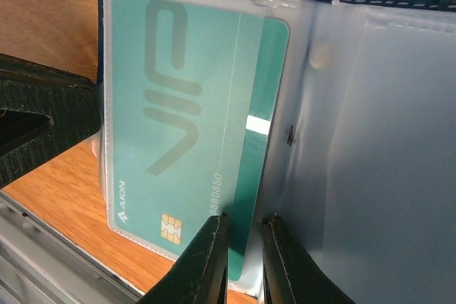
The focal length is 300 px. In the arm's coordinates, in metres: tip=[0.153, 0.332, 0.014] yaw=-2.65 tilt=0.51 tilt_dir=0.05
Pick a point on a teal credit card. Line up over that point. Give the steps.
Teal credit card: at (195, 69)
Going straight down, the gripper lands at: (245, 231)
Error right in the image ≈ -0.012 m
Error up in the image ≈ 0.050 m
Image right, in the arm's axes = (cos(yaw), sin(yaw)) = (cos(-2.65), sin(-2.65)) = (-0.882, -0.472)
Image up, in the arm's axes = (-sin(yaw), cos(yaw)) = (0.472, -0.882)
Move = error right × image right + error up × image up = -0.012 × (-0.882, -0.472) + 0.050 × (0.472, -0.882) = (0.034, -0.038) m
Target = tip + move = (0.153, 0.332) + (0.034, -0.038) = (0.187, 0.294) m
Distance to move = √(0.034² + (-0.038)²) = 0.051 m
Lined up to begin with (within 0.02 m)? 0.051 ≥ 0.02, so no
